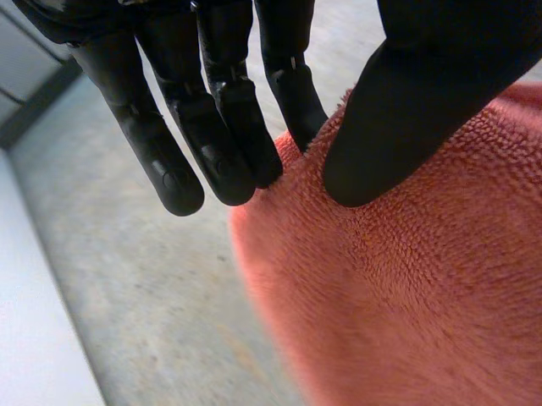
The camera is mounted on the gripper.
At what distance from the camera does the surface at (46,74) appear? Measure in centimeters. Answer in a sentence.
The z-distance from the camera to the surface at (46,74) is 112.3 cm.

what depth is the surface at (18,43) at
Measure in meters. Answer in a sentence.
The distance between the lens and the surface at (18,43) is 1.038 m.

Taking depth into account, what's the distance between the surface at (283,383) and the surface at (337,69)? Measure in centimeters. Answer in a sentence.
A string stretched from the surface at (283,383) to the surface at (337,69) would measure 58.1 cm.

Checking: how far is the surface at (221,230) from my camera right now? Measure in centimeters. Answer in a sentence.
The camera sees the surface at (221,230) at a depth of 60.5 cm.

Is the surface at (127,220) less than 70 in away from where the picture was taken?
Yes.

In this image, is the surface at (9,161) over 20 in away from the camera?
Yes.

